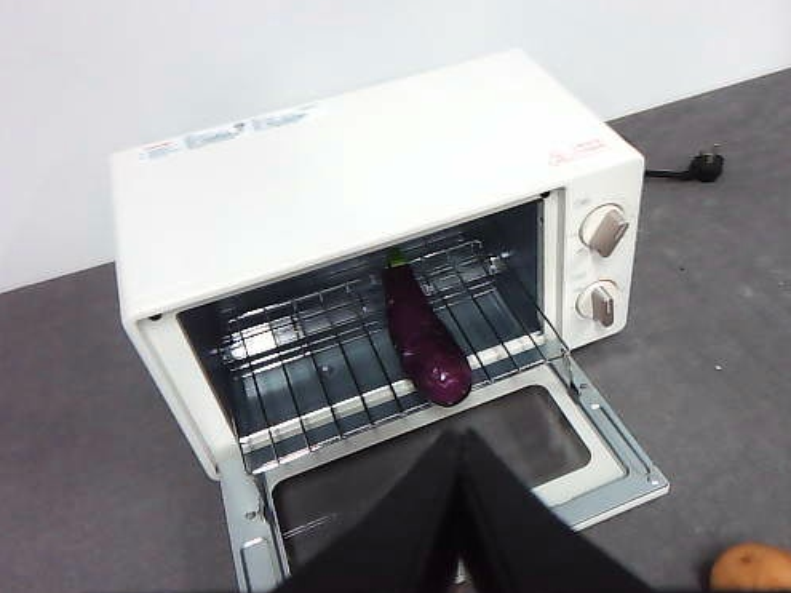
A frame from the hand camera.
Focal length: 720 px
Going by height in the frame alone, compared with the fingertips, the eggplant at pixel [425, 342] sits higher.
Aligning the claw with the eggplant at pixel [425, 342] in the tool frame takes 25 mm left and 133 mm down.
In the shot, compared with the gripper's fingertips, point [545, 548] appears lower.
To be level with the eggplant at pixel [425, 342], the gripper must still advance 370 mm.
